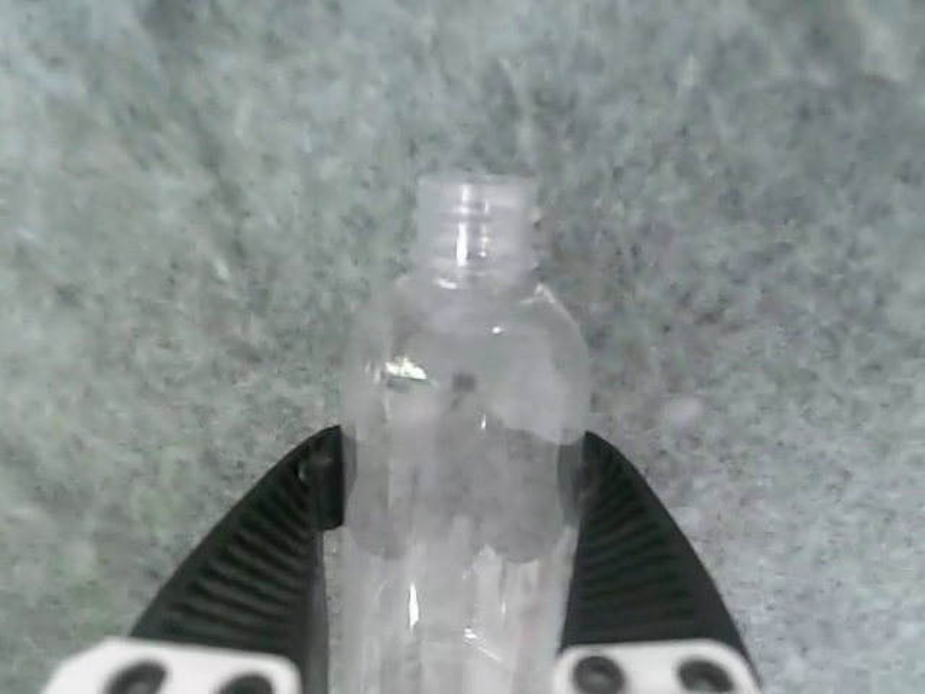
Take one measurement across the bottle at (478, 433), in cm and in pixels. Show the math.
True size ≈ 4.6 cm
Edges: (344, 433), (583, 433)
Size in pixels = 583 - 344 = 239 px
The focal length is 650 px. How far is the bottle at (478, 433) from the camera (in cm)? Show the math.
Depth = focal length * true size / size in pixels = 650 * 4.6 / 239 = 12.5 cm
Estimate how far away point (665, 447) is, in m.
0.138
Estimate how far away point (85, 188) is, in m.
0.114
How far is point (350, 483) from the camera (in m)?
0.124
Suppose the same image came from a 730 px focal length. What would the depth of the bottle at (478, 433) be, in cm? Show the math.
Depth = focal length * true size / size in pixels = 730 * 4.6 / 239 = 14.1 cm
